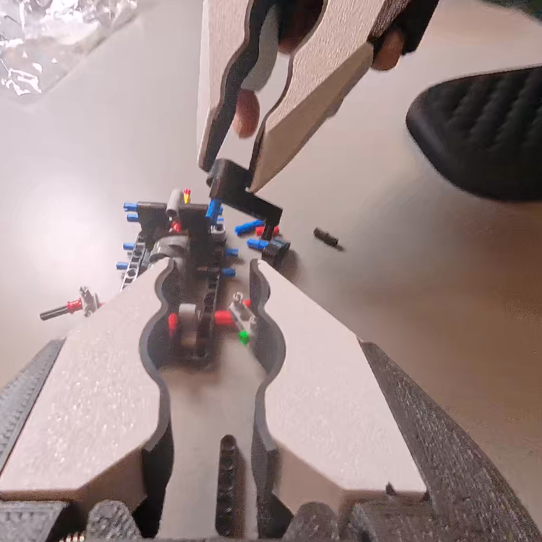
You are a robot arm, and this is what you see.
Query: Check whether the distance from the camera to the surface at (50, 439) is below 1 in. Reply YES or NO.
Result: NO.
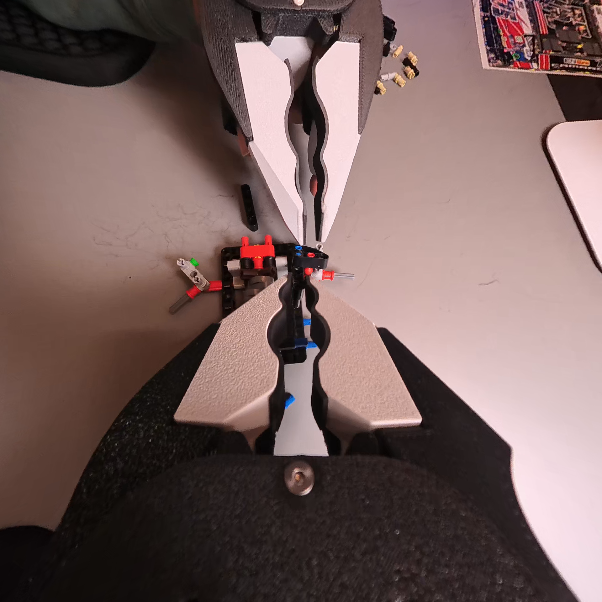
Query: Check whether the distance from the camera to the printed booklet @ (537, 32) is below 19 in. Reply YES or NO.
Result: YES.
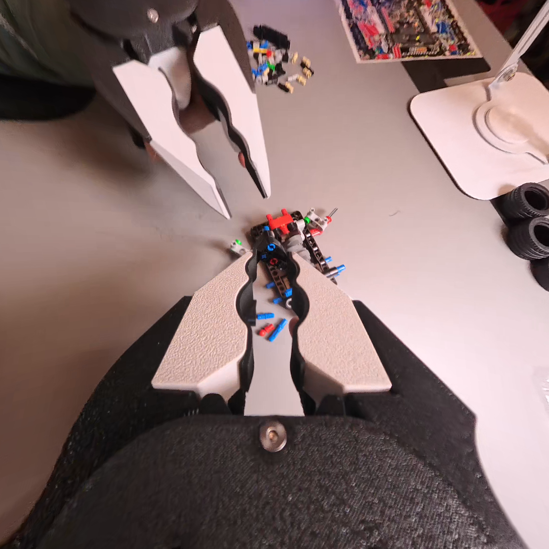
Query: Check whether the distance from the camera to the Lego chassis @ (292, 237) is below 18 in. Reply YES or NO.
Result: YES.
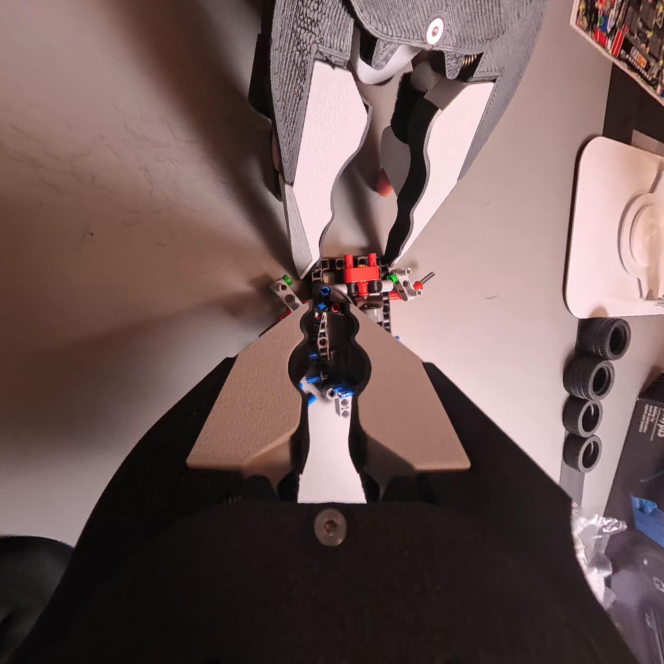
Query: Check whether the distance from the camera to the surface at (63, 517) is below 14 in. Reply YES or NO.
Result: YES.
